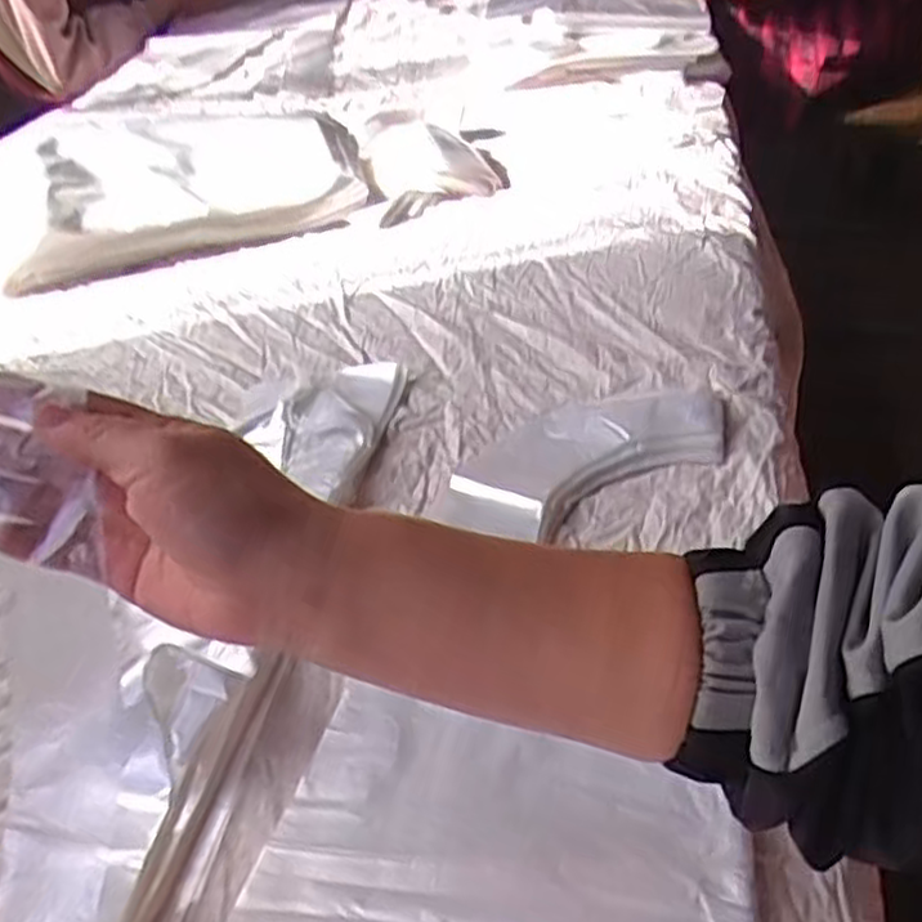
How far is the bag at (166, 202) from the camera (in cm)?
95.7
